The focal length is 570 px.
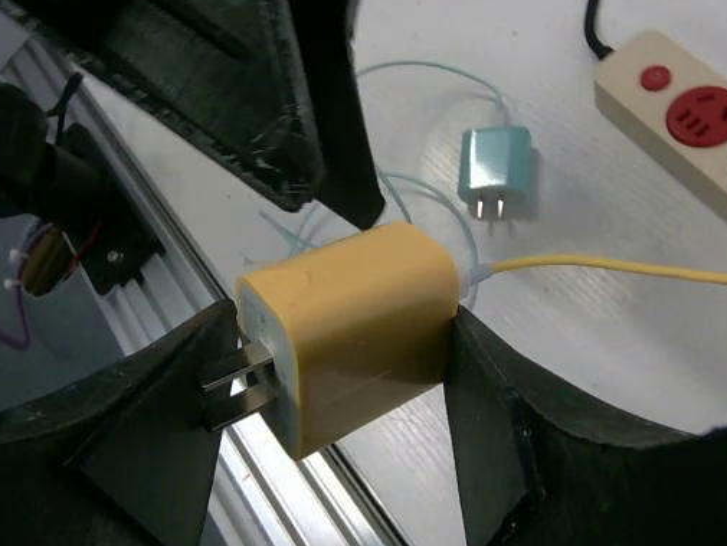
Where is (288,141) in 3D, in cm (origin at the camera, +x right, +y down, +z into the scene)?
(-1.7, -3.0, 12.7)

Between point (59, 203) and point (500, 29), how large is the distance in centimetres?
37.7

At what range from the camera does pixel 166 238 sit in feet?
1.550

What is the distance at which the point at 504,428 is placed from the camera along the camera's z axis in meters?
0.080

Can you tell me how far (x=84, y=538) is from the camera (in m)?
0.070

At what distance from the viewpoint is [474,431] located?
10.2 centimetres

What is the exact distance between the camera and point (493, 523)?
0.089 meters

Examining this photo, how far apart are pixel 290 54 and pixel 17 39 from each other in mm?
704

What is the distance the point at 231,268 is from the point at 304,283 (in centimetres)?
34.0

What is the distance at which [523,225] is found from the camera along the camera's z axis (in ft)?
1.157

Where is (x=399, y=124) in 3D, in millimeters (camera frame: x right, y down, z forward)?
(26, -109, 412)

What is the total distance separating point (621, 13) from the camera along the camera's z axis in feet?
1.191

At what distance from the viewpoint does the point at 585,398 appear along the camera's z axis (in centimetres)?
8.6

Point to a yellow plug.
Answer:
(360, 313)

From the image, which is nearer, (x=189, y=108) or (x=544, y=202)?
(x=189, y=108)

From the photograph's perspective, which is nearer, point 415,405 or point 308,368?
point 308,368

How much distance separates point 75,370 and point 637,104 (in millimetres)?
464

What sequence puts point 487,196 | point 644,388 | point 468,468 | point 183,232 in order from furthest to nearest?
point 183,232 > point 487,196 > point 644,388 > point 468,468

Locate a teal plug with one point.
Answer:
(497,169)
